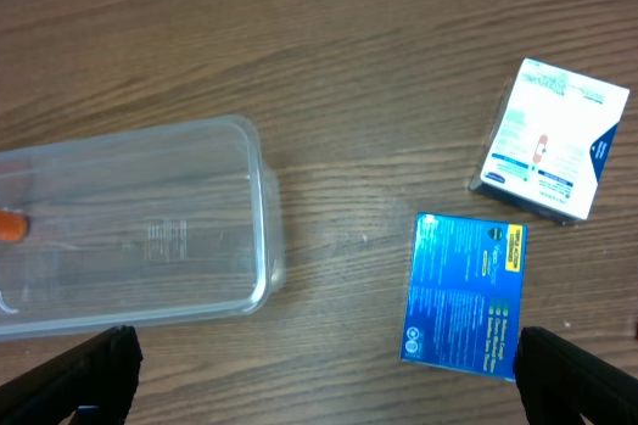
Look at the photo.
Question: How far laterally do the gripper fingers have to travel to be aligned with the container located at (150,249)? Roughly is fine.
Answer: 0.16 m left.

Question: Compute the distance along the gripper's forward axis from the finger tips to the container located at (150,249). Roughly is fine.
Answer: 0.24 m.

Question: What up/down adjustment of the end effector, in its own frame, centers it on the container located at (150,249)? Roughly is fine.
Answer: 0.12 m down.

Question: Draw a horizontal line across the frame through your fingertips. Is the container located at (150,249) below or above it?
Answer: Above.

